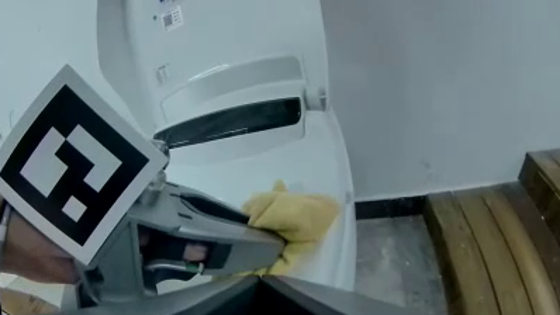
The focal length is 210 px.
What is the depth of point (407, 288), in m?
0.456
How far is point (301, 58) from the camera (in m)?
0.298
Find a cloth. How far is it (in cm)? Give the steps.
Location: (296, 214)
Endpoints: (259, 193), (316, 249)
Span in the image = √((316 − 259)² + (249 − 193)²) = 80 px
True span ≈ 6.9 cm
Distance from the camera = focal length × true span ÷ span in the image = 210 × 6.9 ÷ 80 = 18.1 cm
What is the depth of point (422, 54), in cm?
35.9
